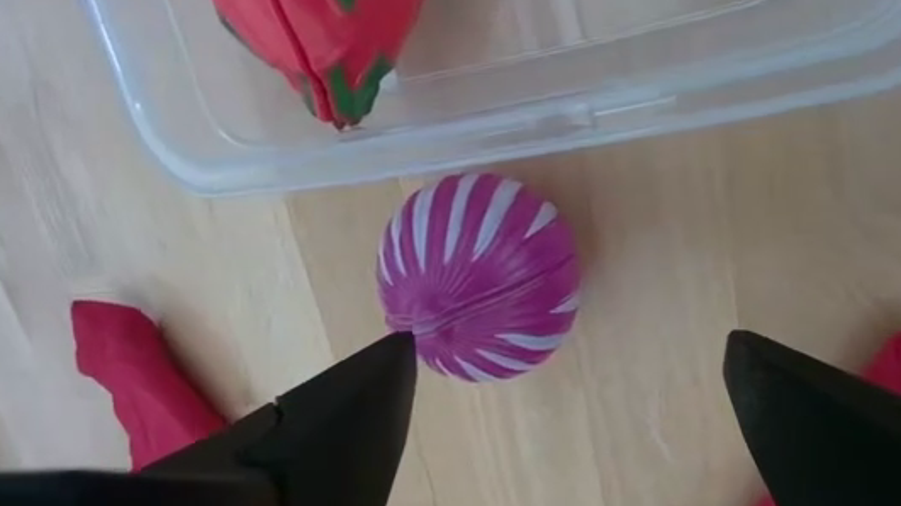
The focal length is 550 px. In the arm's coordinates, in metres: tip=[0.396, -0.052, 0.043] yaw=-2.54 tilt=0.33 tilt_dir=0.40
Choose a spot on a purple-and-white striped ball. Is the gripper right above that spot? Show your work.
Purple-and-white striped ball: pixel (479, 277)
Where the gripper would land: (619, 285)
Error right in the image ≈ -0.025 m
Error up in the image ≈ 0.012 m
Image right, in the arm's axes = (cos(yaw), sin(yaw)) = (cos(-2.54), sin(-2.54)) = (-0.824, -0.566)
Image up, in the arm's axes = (-sin(yaw), cos(yaw)) = (0.566, -0.824)
Move = error right * image right + error up * image up = -0.025 * (-0.824, -0.566) + 0.012 * (0.566, -0.824) = (0.027, 0.004) m
Target = tip + move = (0.396, -0.052) + (0.027, 0.004) = (0.423, -0.048) m
Distance to move = sqrt(0.027^2 + 0.004^2) = 0.027 m
Lined up (within 0.02 m)? 0.027 >= 0.02, so no
